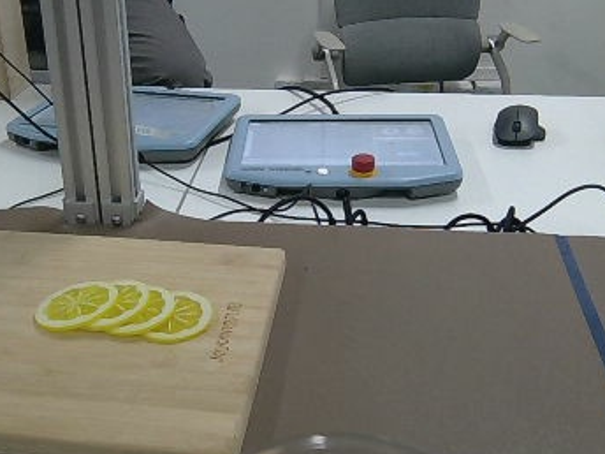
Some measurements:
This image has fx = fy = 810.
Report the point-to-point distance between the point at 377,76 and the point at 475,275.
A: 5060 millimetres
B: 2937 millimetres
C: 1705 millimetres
C

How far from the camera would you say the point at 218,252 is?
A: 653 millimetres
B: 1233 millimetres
A

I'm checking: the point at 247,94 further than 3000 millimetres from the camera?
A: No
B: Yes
A

